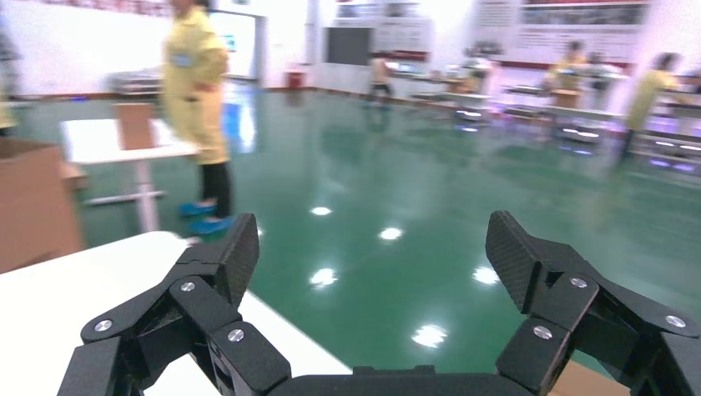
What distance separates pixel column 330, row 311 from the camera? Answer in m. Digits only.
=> 1.906
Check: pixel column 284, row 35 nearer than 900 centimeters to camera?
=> yes
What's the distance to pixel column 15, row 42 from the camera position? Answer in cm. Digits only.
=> 525.6
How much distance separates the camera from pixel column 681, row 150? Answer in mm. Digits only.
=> 4643
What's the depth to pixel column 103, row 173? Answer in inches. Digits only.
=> 128.6
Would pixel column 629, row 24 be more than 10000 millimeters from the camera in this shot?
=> no
